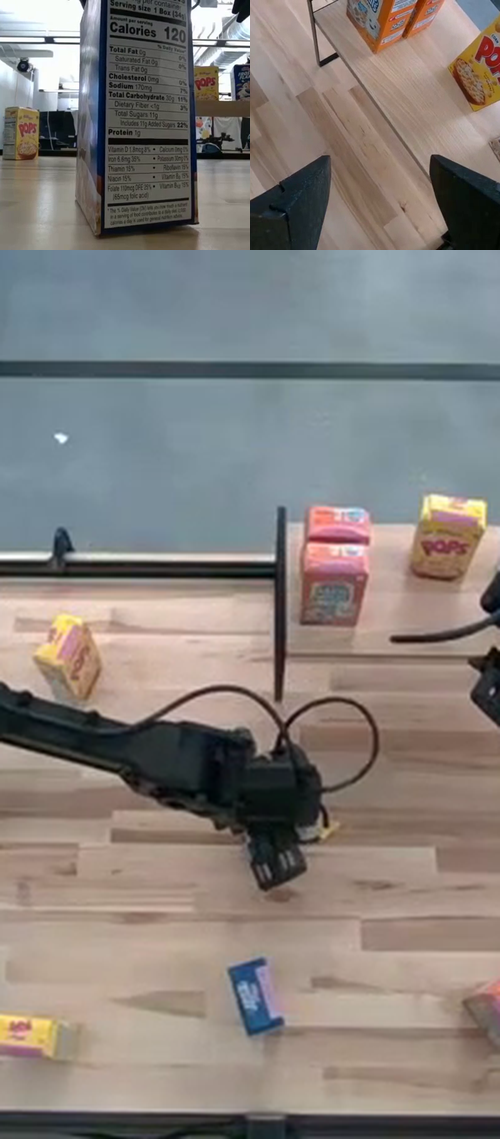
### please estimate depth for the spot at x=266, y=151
39.0 cm

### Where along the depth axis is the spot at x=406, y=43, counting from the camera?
31.4 cm

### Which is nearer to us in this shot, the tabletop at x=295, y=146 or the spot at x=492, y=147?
The spot at x=492, y=147

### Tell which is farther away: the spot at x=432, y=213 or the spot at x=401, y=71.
The spot at x=432, y=213

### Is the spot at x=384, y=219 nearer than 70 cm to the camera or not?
Yes

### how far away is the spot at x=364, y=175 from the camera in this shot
41.2 cm

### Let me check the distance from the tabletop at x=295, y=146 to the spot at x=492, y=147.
31.4 cm

